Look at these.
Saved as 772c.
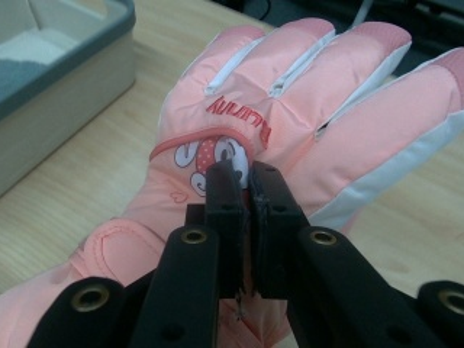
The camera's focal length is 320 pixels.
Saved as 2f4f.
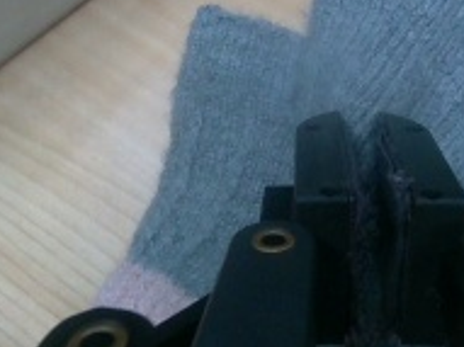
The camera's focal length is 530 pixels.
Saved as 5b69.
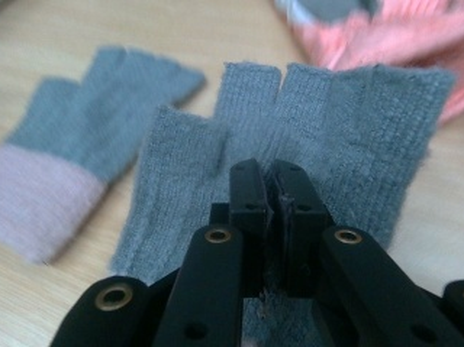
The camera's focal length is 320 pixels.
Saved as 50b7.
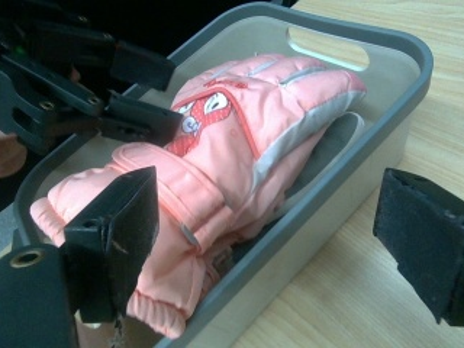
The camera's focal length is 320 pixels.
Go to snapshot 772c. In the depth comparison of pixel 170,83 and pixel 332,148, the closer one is pixel 332,148.
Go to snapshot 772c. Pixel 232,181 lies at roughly 92mm from the camera.
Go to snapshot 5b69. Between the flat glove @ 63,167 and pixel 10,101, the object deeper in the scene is pixel 10,101.
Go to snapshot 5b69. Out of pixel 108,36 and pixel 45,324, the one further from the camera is pixel 108,36.
